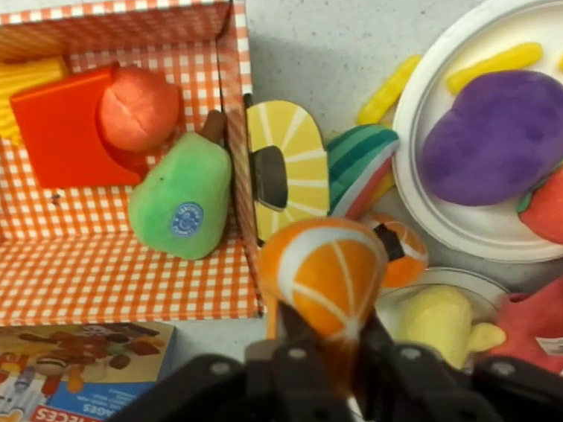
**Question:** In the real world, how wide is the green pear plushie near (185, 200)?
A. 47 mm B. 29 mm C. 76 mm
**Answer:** C.

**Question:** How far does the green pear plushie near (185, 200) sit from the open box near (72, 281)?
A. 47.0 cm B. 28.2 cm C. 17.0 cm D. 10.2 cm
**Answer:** D.

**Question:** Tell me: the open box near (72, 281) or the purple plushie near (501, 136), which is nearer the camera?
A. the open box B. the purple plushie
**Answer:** B.

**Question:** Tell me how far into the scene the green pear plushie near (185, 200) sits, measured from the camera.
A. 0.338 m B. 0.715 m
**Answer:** A.

